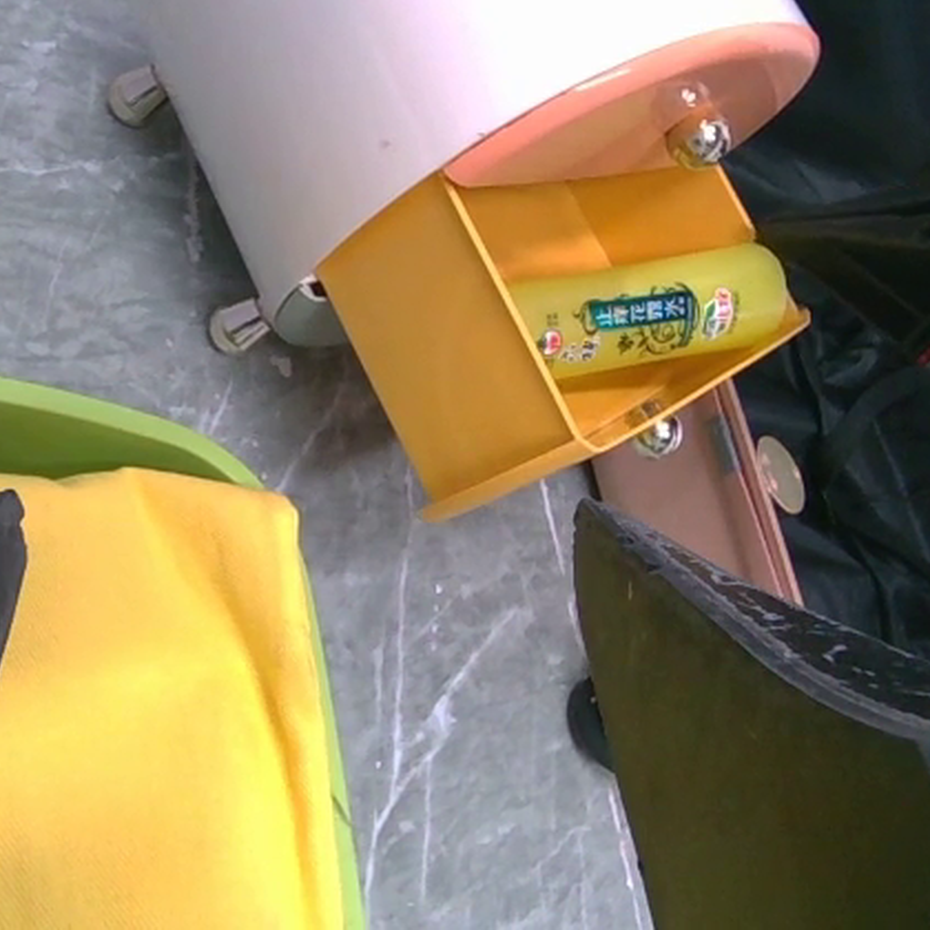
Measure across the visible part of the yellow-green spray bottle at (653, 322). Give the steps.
True size ≈ 4.1 cm
Edges: (644, 263), (660, 359)
Size in the image = sqrt((660 - 644)^2 + (359 - 263)^2) = 97 px
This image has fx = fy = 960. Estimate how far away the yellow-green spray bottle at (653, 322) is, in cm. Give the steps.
Depth = focal length * true size / size in the image = 960 * 4.1 / 97 = 40.6 cm
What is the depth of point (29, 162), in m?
0.425
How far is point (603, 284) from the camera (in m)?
0.392
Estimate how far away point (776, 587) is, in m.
0.464
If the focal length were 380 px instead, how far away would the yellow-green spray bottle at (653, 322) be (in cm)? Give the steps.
Depth = focal length * true size / size in the image = 380 * 4.1 / 97 = 16.1 cm
